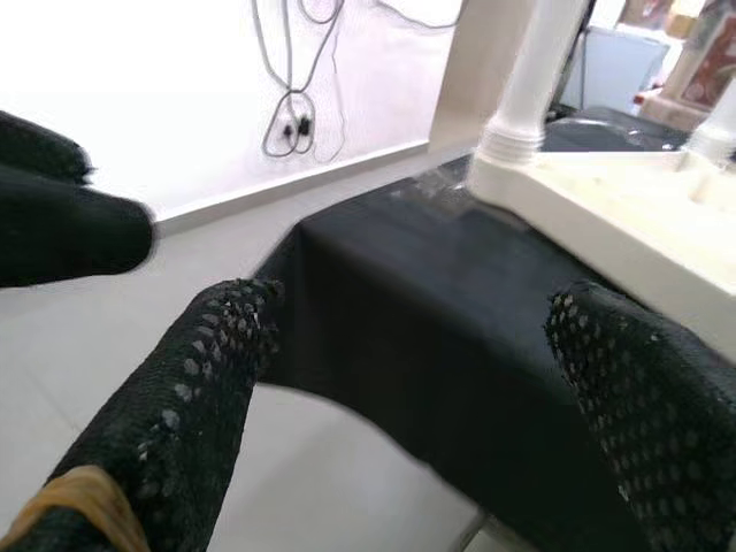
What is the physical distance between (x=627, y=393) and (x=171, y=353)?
70 millimetres

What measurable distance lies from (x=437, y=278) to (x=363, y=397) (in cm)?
10.0

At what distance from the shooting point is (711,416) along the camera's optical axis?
6.0cm

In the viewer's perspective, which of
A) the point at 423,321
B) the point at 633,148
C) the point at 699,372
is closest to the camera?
the point at 699,372

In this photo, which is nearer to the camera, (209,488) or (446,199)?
(209,488)

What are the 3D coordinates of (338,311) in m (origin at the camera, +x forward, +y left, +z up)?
(0.327, 0.023, -0.028)

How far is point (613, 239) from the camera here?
33.5 centimetres

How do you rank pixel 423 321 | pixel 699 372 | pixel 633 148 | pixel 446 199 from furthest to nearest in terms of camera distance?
pixel 633 148, pixel 446 199, pixel 423 321, pixel 699 372

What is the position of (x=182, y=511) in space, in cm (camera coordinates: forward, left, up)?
(6.1, 2.5, -3.1)

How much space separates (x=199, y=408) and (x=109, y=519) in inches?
0.64

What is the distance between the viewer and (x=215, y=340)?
74mm

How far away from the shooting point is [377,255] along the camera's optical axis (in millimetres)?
319

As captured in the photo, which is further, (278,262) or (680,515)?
(278,262)

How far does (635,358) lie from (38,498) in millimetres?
86

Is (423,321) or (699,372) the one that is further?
(423,321)

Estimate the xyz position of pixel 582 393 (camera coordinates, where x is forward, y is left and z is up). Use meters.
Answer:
(0.090, -0.040, -0.024)

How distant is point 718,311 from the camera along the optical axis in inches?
11.13

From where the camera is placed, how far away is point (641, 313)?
7.9cm

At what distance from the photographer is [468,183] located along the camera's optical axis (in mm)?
431

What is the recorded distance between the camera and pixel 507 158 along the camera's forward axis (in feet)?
1.335

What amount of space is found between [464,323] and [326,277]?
0.328ft

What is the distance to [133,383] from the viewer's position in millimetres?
65

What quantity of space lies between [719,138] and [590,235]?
0.319m
